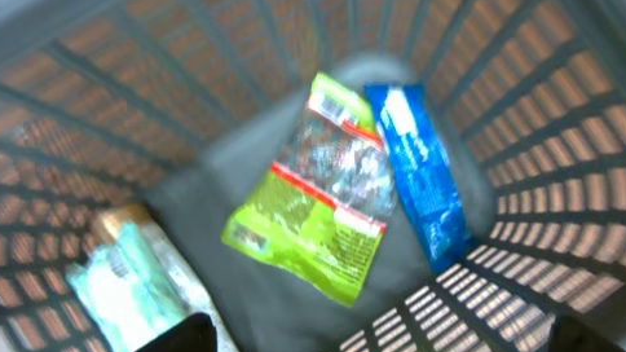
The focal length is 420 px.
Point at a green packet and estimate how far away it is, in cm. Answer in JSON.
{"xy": [307, 227], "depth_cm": 40.4}
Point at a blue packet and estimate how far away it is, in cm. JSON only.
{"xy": [424, 185], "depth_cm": 41.8}
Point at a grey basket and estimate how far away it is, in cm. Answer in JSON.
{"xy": [151, 62], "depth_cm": 27.6}
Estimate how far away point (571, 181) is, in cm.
29.8
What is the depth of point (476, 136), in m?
0.402
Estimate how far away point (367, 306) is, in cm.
41.8
